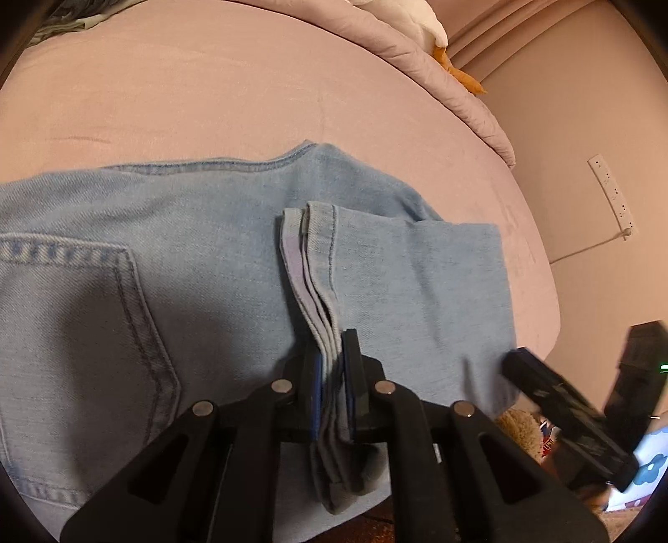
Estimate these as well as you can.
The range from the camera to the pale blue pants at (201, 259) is 4.0 inches.
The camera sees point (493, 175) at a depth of 19.6 inches.
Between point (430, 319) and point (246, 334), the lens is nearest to point (246, 334).
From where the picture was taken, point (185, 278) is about 3.8 inches away.
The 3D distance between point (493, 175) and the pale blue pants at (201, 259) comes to 25.0 inches.
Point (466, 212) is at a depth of 11.5 inches.
